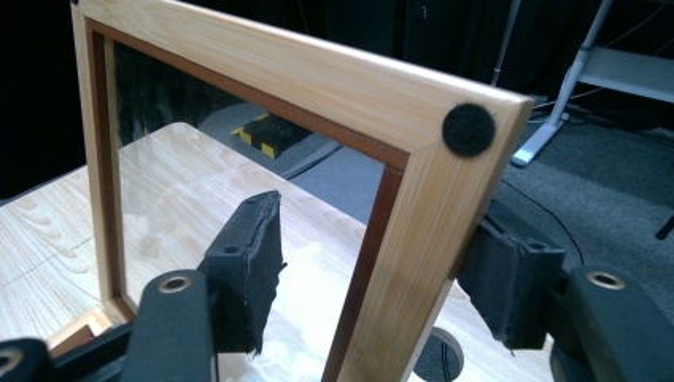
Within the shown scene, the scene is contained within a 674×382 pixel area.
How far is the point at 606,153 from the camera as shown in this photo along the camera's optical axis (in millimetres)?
1504

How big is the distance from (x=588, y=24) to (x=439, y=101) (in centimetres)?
198.4

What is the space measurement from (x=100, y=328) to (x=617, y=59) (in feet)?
5.949

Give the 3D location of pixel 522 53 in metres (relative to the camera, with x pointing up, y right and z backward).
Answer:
(0.691, 0.933, -1.725)

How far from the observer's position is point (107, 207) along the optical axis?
0.219m

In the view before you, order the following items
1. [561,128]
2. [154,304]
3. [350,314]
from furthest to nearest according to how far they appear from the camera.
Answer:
[561,128] > [350,314] > [154,304]

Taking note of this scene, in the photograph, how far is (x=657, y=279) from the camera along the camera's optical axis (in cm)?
105.5

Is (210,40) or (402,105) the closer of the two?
(402,105)

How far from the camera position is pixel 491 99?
60 millimetres

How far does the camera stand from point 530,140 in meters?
1.534

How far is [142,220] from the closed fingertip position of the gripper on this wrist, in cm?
15.9

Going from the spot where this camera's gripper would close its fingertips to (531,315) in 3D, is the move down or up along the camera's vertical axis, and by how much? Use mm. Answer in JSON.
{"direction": "down", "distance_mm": 19}

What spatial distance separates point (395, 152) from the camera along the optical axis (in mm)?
72

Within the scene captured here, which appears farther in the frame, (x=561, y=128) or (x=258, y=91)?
(x=561, y=128)

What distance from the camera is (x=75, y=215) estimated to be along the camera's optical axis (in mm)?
449

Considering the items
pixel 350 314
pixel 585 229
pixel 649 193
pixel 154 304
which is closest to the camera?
pixel 154 304

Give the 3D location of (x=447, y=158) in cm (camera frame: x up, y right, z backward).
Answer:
(0.6, 2.1, -6.6)

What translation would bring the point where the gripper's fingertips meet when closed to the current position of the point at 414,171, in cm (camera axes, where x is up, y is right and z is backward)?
(1.1, 0.7, 4.2)

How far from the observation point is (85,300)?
1.172ft

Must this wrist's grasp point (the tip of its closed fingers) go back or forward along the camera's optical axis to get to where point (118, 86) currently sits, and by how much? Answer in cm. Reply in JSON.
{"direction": "forward", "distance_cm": 6.7}

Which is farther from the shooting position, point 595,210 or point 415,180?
point 595,210

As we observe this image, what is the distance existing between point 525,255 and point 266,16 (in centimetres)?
142.6

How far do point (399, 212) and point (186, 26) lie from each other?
0.272 ft

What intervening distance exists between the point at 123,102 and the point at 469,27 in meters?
1.977

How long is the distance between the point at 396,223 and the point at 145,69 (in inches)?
5.60

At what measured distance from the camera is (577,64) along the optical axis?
1.415m

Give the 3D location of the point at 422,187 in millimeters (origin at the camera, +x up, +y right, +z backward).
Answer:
(1, 17, -71)
